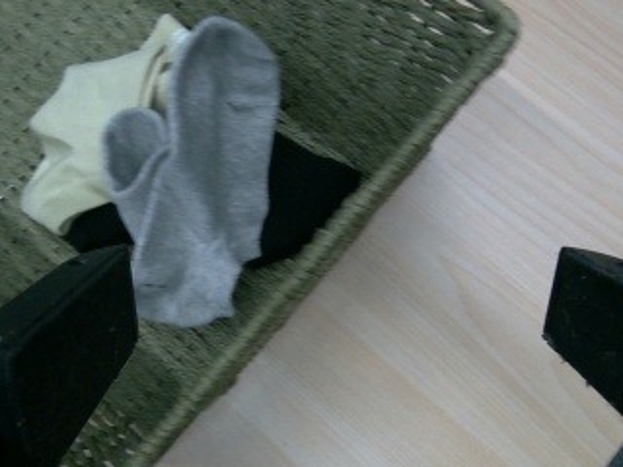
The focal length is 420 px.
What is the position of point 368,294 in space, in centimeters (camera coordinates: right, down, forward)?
(3.5, 3.8, 26.1)

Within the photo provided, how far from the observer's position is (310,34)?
10.12 inches

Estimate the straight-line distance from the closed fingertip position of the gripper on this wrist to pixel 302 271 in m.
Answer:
0.03

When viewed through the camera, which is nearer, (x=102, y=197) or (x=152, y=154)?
(x=152, y=154)

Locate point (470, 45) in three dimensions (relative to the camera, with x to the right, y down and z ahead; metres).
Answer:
(0.062, -0.074, 0.167)

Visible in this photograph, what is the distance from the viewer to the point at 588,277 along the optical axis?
0.08m

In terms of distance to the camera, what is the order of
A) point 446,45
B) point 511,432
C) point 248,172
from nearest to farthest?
point 446,45, point 248,172, point 511,432

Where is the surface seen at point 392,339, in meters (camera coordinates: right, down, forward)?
(0.049, 0.064, 0.258)

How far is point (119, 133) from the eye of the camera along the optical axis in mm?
203

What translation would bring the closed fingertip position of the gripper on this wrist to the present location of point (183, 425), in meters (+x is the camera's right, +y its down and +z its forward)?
(-0.051, 0.060, 0.032)

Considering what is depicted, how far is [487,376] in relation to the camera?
253mm

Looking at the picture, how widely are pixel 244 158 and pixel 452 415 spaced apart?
0.19 metres

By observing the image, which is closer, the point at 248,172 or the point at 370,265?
the point at 248,172

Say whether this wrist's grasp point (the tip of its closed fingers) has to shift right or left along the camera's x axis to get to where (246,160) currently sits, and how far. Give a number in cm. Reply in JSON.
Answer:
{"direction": "left", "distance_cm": 4.1}

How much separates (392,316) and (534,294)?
0.09m

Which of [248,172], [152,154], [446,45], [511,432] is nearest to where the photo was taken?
[446,45]

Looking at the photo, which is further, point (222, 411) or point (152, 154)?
point (222, 411)

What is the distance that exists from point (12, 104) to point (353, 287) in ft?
0.84

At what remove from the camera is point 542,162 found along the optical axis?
26.6 cm

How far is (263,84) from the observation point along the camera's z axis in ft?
0.69

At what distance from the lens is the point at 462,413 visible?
25.1cm

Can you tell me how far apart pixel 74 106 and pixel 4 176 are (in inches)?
3.07

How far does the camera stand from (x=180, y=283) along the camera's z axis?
0.747 feet

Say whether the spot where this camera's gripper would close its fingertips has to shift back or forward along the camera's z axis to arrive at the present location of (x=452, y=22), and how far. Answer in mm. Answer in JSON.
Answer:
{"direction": "forward", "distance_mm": 53}

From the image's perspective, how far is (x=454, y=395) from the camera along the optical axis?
0.25 m

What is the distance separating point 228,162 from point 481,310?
0.17 metres
